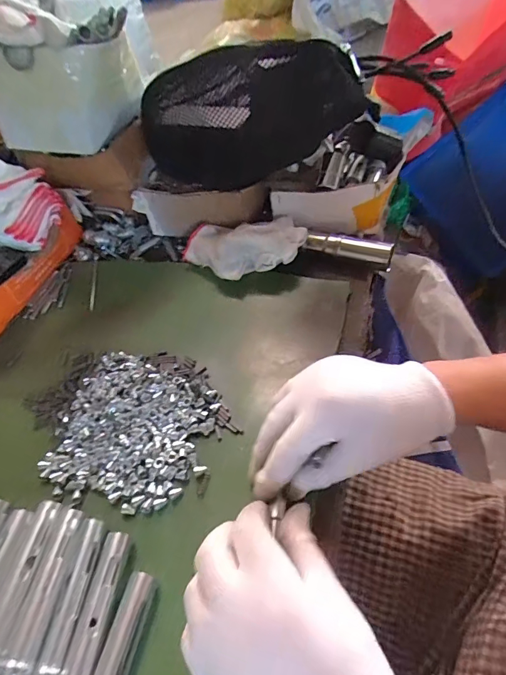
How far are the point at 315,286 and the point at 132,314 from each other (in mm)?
197

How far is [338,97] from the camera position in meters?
0.452

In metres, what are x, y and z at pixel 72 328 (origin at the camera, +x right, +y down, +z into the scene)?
(-0.193, -0.010, 0.441)

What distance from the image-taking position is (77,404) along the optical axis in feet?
1.200

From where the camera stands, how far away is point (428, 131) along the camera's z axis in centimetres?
77.2

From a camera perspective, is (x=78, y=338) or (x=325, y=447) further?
(x=78, y=338)

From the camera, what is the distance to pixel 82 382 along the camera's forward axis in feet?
1.260

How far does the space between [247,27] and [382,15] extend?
788mm

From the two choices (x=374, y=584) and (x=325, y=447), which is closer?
(x=325, y=447)

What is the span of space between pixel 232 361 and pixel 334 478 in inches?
6.37

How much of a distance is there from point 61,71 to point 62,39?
1.04 inches

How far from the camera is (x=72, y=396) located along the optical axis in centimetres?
37.3

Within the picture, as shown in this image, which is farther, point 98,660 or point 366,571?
point 366,571

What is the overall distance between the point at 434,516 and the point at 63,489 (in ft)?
1.070

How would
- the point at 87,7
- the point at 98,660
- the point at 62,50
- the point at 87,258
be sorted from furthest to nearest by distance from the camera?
the point at 87,7 > the point at 87,258 > the point at 62,50 > the point at 98,660

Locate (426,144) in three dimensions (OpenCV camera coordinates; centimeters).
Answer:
(36.2, -40.3, 86.0)

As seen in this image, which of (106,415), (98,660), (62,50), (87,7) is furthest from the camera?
(87,7)

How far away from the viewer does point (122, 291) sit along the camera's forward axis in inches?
18.26

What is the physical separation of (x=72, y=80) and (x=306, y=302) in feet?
1.062

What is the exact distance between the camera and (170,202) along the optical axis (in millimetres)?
465

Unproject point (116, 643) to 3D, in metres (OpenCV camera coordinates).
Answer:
(-0.081, 0.181, 0.243)

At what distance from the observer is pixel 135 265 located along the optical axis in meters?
0.484

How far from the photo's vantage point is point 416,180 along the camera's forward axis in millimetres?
879
